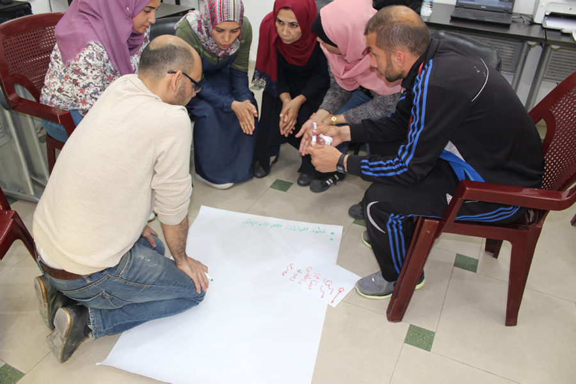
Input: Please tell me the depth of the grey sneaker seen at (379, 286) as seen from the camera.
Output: 2.38 metres
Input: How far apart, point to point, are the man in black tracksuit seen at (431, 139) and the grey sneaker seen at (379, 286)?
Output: 0.71 metres
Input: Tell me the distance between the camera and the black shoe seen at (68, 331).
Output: 2.02 metres
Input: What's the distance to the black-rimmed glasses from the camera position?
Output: 2.00 metres
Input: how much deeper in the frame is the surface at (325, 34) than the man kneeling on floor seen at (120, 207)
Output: 0.82 metres
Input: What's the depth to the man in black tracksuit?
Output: 1.97 metres
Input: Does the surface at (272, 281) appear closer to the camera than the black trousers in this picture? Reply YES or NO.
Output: NO
